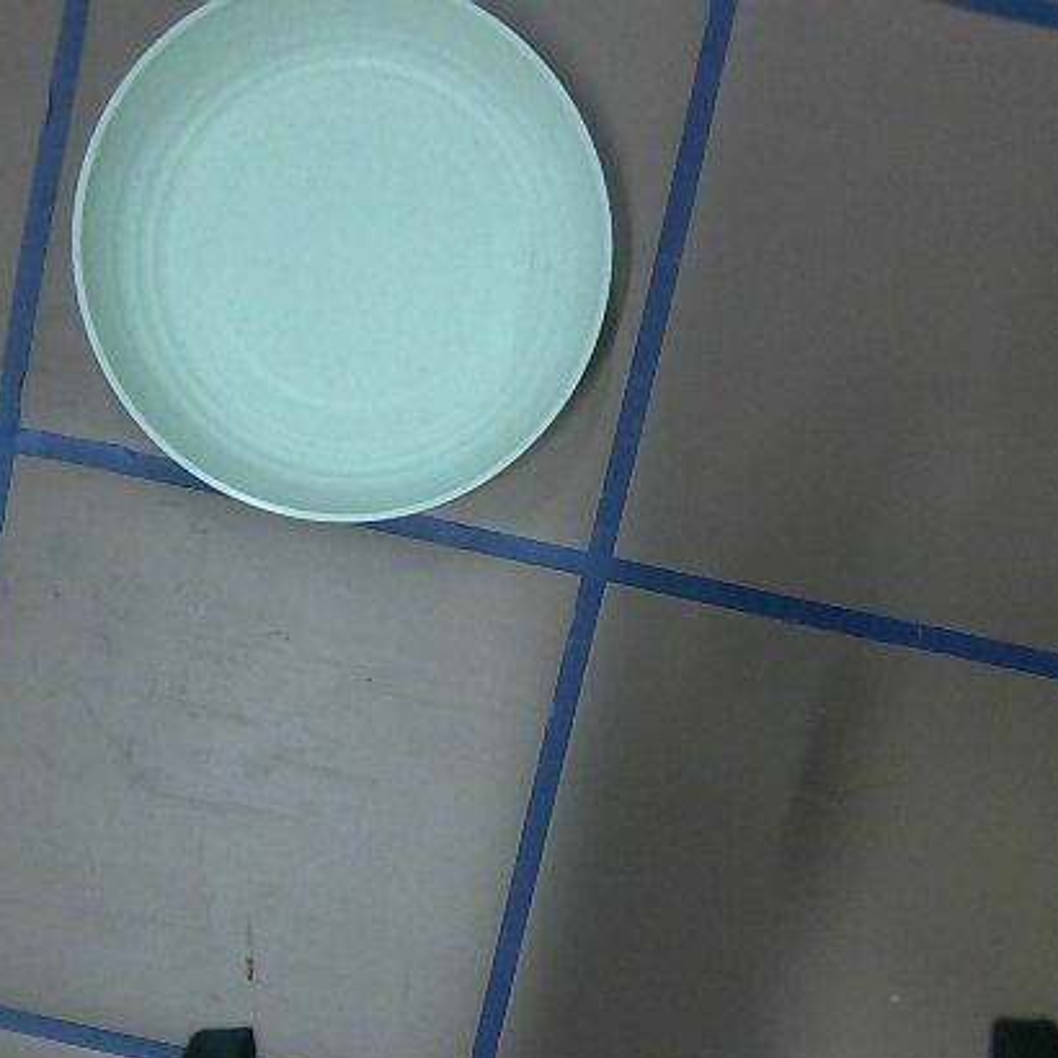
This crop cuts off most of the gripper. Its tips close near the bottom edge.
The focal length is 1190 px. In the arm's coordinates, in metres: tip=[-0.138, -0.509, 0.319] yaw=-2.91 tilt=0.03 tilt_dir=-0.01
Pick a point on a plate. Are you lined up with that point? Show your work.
Plate: at (347, 230)
Where the gripper would land: (577, 686)
Error right in the picture: about -0.089 m
Error up in the picture: about 0.180 m
Picture right, in the arm's axes = (cos(yaw), sin(yaw)) = (cos(-2.91), sin(-2.91)) = (-0.973, -0.230)
Picture up, in the arm's axes = (-sin(yaw), cos(yaw)) = (0.230, -0.973)
Move = error right * picture right + error up * picture up = -0.089 * (-0.973, -0.230) + 0.180 * (0.230, -0.973) = (0.128, -0.155) m
New position = tip + move = (-0.138, -0.509) + (0.128, -0.155) = (-0.010, -0.664) m
Distance to move = sqrt(0.128^2 + (-0.155)^2) = 0.201 m
Lined up (within 0.02 m)? 0.201 >= 0.02, so no
